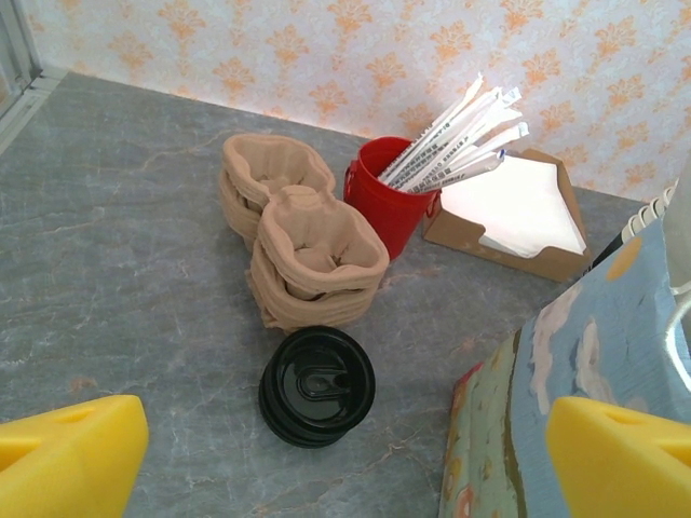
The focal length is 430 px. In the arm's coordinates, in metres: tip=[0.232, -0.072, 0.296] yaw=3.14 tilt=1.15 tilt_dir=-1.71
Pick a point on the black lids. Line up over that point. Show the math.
Black lids: at (315, 384)
Going straight down, the gripper lands: below the image
Error right in the image: about 0.045 m
Error up in the image: about 0.110 m
Image right, in the arm's axes = (cos(yaw), sin(yaw)) = (cos(3.14), sin(3.14)) = (-1.000, 0.002)
Image up, in the arm's axes = (-sin(yaw), cos(yaw)) = (-0.002, -1.000)
Move = error right * image right + error up * image up = 0.045 * (-1.000, 0.002) + 0.110 * (-0.002, -1.000) = (-0.045, -0.110) m
Target = tip + move = (0.232, -0.072) + (-0.045, -0.110) = (0.187, -0.182) m
Distance to move = sqrt((-0.045)^2 + (-0.110)^2) = 0.119 m
Already lined up (within 0.02 m)? 0.119 >= 0.02, so no
